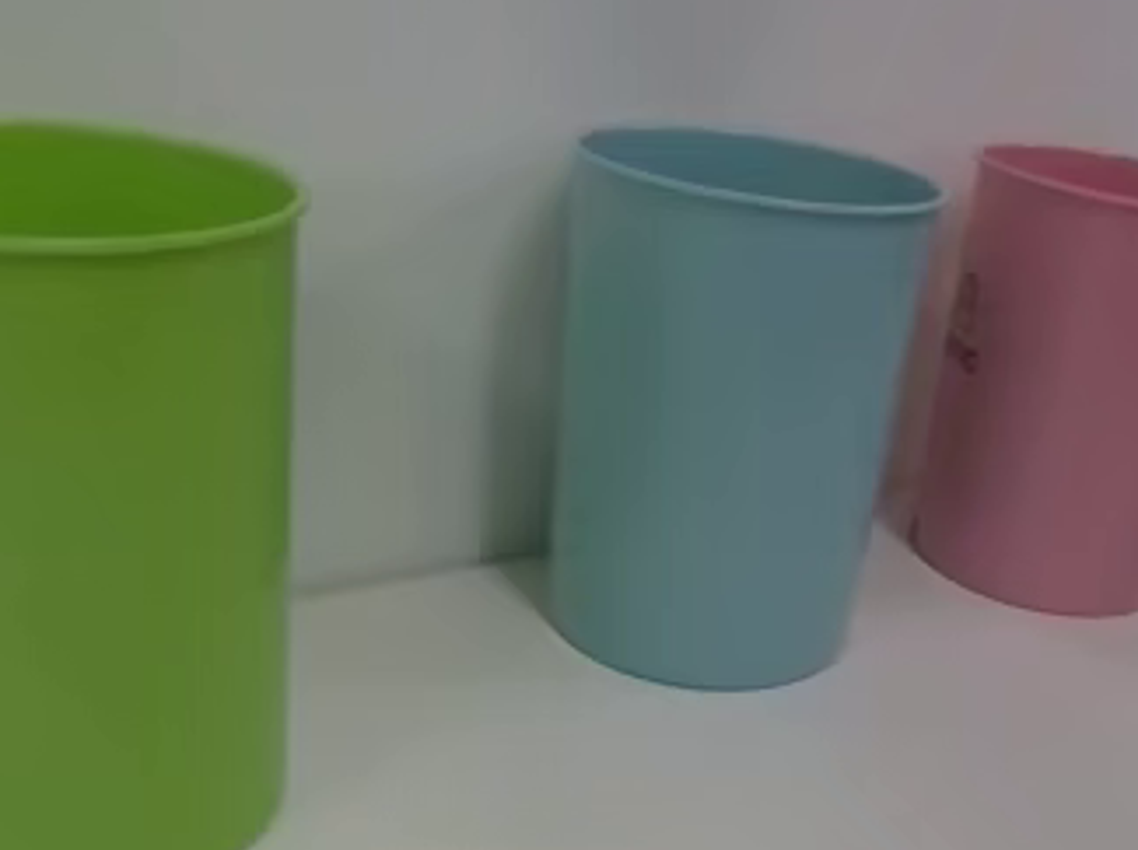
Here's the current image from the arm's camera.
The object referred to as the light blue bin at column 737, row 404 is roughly 25.4 cm long.
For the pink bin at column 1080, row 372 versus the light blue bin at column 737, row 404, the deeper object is the pink bin.
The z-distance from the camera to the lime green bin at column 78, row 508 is 37.1 cm.
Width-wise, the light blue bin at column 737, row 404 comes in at 14.2 cm.
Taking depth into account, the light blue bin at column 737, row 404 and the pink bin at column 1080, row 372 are 20.5 cm apart.
